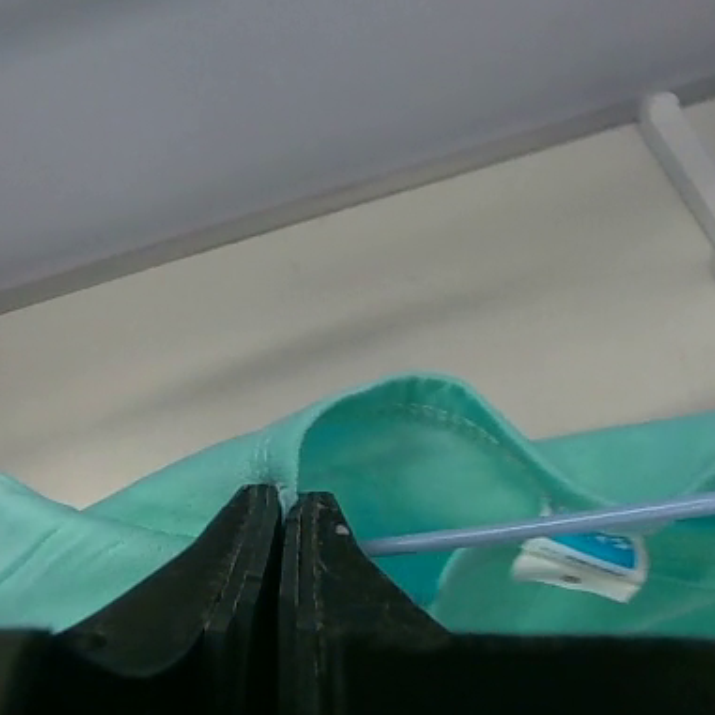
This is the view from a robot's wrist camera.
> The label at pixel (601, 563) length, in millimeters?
around 28 millimeters
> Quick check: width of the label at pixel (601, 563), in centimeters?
Looks like 1.3 centimeters.
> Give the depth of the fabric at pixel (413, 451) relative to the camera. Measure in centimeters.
Looks like 17.0 centimeters.
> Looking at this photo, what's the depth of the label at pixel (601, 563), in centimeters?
The camera is 16.0 centimeters from the label at pixel (601, 563).
